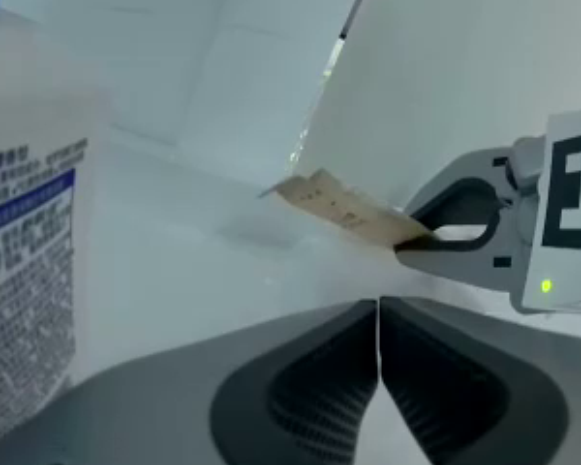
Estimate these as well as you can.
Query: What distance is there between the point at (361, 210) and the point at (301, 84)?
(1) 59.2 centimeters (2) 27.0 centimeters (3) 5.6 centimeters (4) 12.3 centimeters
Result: (4) 12.3 centimeters
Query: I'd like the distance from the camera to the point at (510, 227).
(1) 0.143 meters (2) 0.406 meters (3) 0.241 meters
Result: (1) 0.143 meters
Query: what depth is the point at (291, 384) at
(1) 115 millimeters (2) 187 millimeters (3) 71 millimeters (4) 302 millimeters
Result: (3) 71 millimeters
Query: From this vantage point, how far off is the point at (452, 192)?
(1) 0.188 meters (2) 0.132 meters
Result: (1) 0.188 meters
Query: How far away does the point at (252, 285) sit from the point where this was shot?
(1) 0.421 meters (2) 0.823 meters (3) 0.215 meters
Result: (3) 0.215 meters
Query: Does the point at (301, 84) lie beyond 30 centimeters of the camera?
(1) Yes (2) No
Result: (2) No
